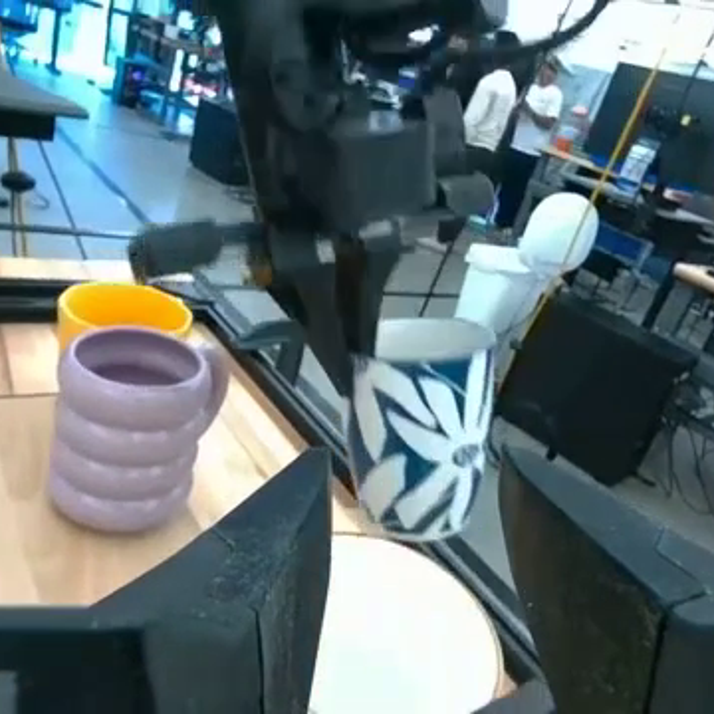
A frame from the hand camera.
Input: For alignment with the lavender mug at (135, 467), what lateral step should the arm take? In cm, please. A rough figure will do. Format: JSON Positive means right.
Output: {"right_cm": -14}
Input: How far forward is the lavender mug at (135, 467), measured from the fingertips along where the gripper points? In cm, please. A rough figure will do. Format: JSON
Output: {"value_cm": 23}
